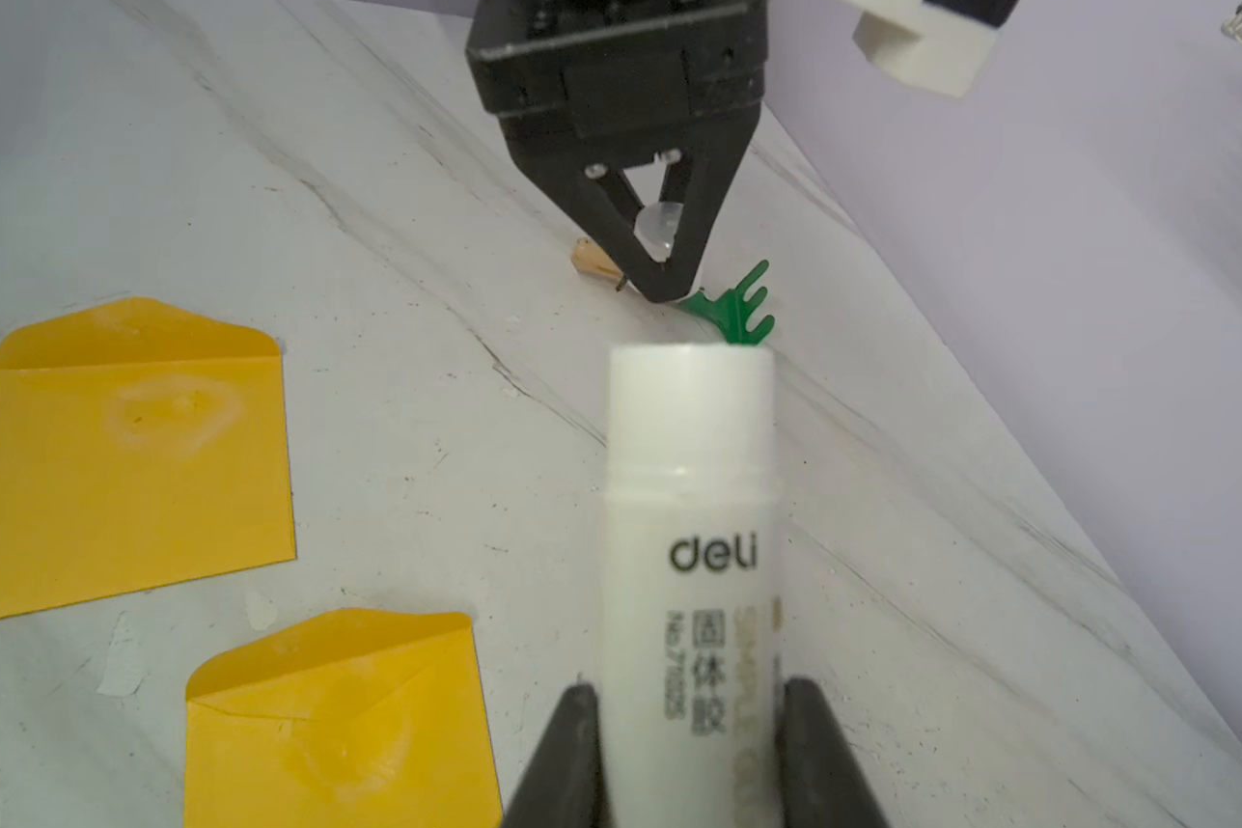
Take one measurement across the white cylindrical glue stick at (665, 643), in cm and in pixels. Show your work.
True size ≈ 2.1 cm
Edge pixels: (602, 643), (773, 643)
Apparent size = 773 - 602 = 171 px
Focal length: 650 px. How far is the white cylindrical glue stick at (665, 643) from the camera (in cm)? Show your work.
Depth = focal length · true size / apparent size = 650 · 2.1 / 171 = 8.0 cm
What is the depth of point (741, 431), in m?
0.080
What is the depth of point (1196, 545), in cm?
51.9
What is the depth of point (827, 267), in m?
0.638
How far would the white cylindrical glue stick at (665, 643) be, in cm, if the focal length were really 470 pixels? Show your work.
Depth = focal length · true size / apparent size = 470 · 2.1 / 171 = 5.8 cm
